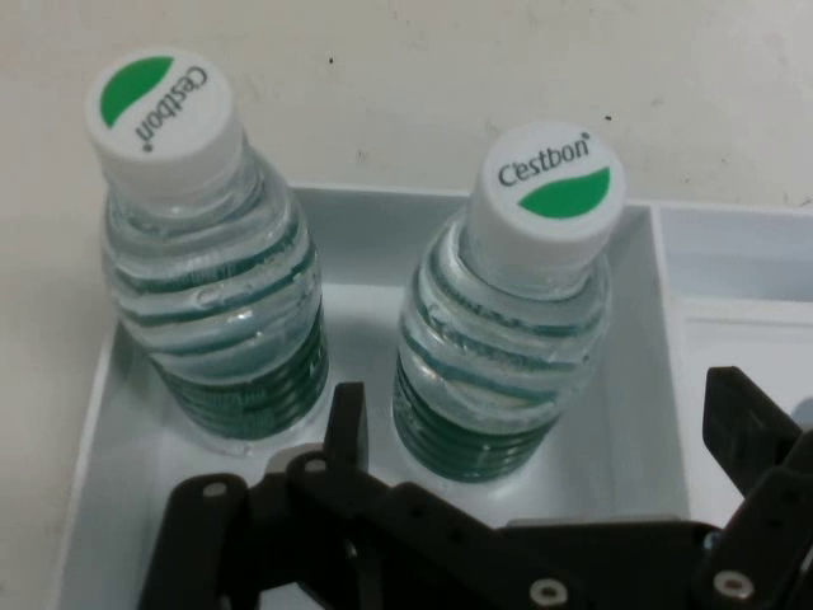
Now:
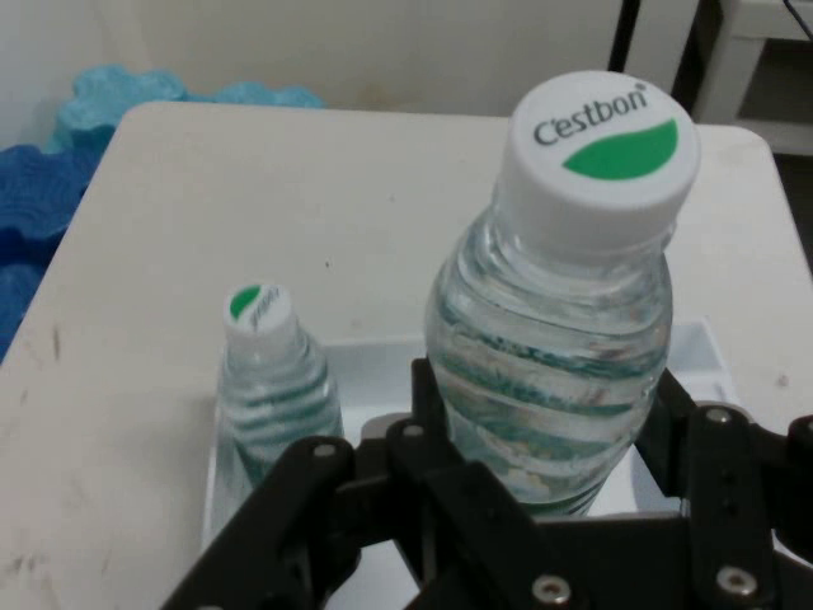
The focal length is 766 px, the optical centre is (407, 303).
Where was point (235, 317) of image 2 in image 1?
[108, 120]
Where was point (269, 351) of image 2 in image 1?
[184, 198]
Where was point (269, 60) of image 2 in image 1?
out of view
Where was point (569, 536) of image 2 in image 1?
on the gripper
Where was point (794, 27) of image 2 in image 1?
out of view
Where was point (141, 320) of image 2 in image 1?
[54, 110]
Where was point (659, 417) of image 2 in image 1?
moved
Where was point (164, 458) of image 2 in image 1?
[64, 318]
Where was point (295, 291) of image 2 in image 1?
[281, 95]
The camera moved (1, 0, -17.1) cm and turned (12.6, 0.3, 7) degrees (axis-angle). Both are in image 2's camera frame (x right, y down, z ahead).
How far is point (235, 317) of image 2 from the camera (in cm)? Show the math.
Match in image 1: (108, 120)
Lens distortion: small
Without the rotation = (108, 120) rotated by (-12.6, -0.3, -7) degrees = (101, 328)
Parallax in x = 101 - 235 = -134 px
Pixels from centre = 101 - 407 = -306 px
Depth = (focal length · move right - pixels from centre · move ahead) / parallax = (766 · 1 - (-306) · (-17.1)) / (-134) = (766 - 5232.6) / (-134) = -4466.6 / (-134) = 33.3 cm
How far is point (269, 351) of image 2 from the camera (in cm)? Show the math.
Match in image 1: (184, 198)
Lens distortion: small
Without the rotation = (184, 198) rotated by (-12.6, -0.3, -7) degrees = (179, 395)
Parallax in x = 179 - 269 = -90 px
Pixels from centre = 179 - 407 = -228 px
Depth = (focal length · move right - pixels from centre · move ahead) / parallax = (766 · 1 - (-228) · (-17.1)) / (-90) = (766 - 3898.8) / (-90) = -3132.8 / (-90) = 34.8 cm
